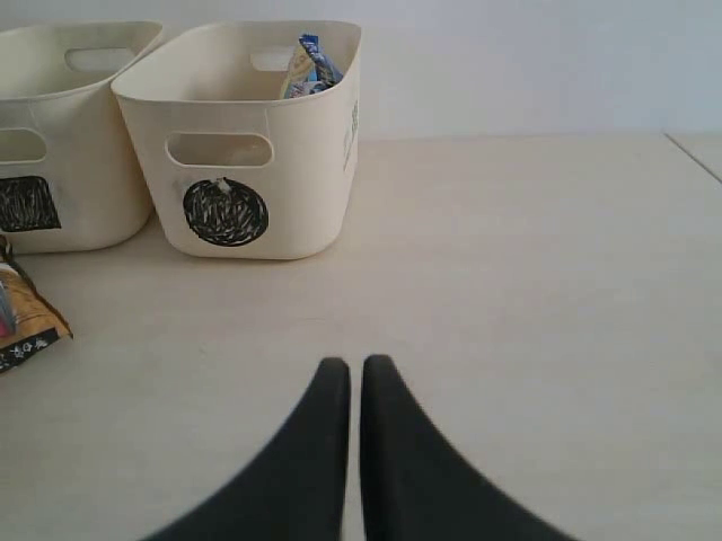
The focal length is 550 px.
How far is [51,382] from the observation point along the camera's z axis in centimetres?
37.2

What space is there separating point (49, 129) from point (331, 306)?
25.1 centimetres

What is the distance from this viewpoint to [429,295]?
43.1cm

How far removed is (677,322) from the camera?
395 mm

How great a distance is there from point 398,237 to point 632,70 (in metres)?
0.357

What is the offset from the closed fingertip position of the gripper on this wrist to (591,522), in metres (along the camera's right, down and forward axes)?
(0.115, 0.106, 0.158)

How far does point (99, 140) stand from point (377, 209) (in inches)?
9.84

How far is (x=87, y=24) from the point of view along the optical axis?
0.611 m

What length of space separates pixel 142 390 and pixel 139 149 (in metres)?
0.180

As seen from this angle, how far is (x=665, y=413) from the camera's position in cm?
33.1

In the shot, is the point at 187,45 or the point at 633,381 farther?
the point at 187,45

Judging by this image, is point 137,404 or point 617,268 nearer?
point 137,404

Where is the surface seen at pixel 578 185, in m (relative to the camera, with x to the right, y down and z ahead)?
(0.221, -0.061, 0.570)

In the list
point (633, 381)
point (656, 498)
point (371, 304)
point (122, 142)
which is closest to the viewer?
point (656, 498)

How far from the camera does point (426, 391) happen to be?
13.85 inches

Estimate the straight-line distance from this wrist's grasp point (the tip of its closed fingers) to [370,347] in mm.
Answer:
269

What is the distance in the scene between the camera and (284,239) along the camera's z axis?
1.501 feet

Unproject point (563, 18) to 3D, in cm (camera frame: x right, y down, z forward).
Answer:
(21.7, -24.3, 60.2)

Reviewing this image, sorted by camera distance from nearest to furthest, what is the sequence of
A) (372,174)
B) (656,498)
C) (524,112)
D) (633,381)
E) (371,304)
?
(656,498), (633,381), (371,304), (372,174), (524,112)

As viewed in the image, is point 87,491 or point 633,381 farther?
point 633,381

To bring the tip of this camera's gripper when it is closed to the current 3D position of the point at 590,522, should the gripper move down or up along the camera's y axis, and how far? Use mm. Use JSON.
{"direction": "down", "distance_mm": 106}

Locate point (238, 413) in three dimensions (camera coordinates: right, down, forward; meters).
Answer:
(-0.076, 0.104, 0.344)

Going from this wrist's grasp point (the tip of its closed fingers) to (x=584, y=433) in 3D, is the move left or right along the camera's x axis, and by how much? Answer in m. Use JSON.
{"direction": "right", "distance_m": 0.129}

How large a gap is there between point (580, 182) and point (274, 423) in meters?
0.404

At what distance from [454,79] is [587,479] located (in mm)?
468

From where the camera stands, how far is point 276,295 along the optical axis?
439 millimetres

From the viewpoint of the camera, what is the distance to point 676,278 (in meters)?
0.437
